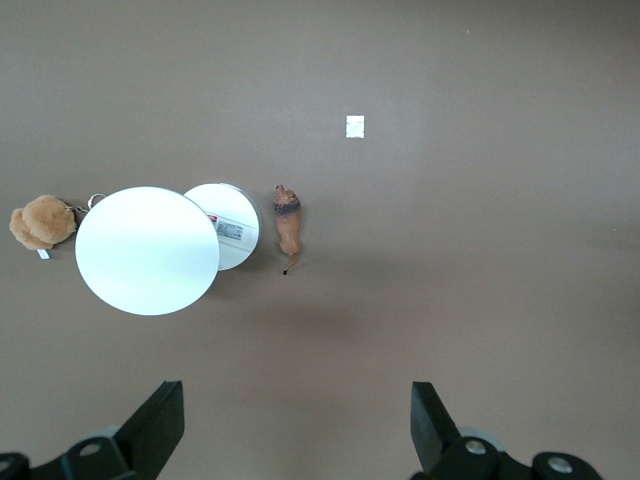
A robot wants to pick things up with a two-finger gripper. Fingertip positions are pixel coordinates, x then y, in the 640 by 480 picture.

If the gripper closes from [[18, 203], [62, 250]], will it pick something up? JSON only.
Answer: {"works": true}

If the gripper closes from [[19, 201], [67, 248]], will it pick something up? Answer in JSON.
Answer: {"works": true}

